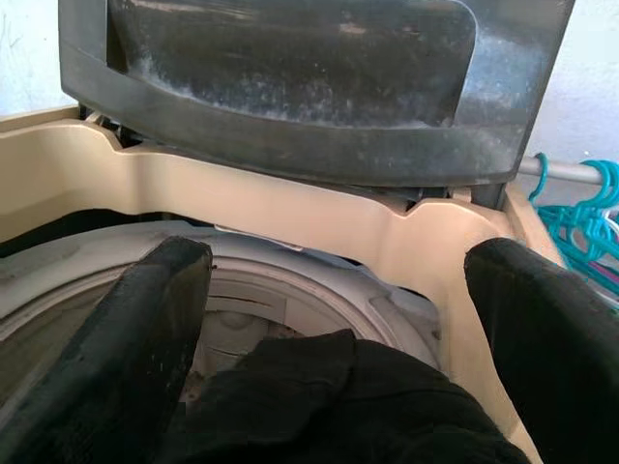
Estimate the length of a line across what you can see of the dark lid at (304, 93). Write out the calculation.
Real size: about 41.9 cm
Opposite edges: (68, 93), (542, 93)
Size in the image = 542 - 68 = 474 px
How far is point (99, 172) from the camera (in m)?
0.394
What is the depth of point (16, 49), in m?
0.610
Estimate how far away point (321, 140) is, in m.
0.328
